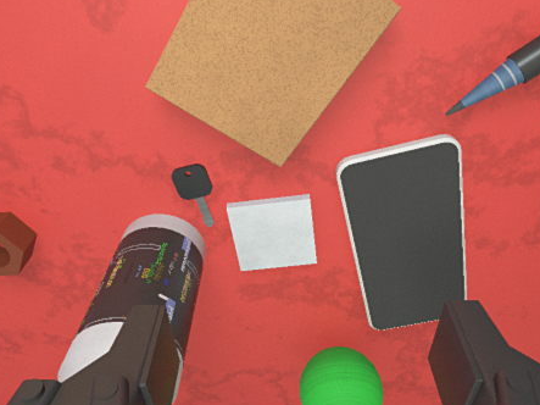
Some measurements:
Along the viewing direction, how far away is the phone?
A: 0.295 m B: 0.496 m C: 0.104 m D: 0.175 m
A: 0.295 m
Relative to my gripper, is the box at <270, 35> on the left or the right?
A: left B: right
A: left
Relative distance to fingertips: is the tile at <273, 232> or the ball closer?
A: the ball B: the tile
B: the tile
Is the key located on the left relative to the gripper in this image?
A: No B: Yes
B: Yes
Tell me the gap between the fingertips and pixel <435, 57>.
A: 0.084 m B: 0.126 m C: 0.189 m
C: 0.189 m
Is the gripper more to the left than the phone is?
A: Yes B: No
A: Yes
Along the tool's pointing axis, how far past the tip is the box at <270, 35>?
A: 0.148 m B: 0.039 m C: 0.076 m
A: 0.148 m
